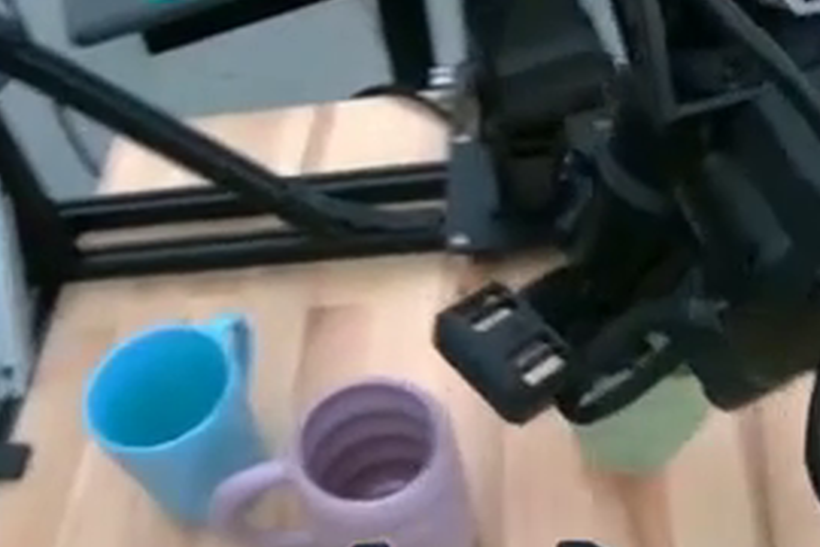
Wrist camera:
Q1. What gripper opening do I need for the blue mug at pixel [165, 387]?
A1. 9.0 cm

Q2. From this vantage point, how far off is the blue mug at pixel [165, 387]?
A2. 58.7 cm

Q3. How far is the teal mug at pixel [630, 445] from me, looking through this camera?
A3. 53.1 cm

Q4. how far away is the lilac mug at pixel [408, 515] from the camera in this shot
A4. 47.6 cm

Q5. Can you estimate how far the teal mug at pixel [630, 445] is from the lilac mug at pixel [408, 515]?
A5. 13.6 cm

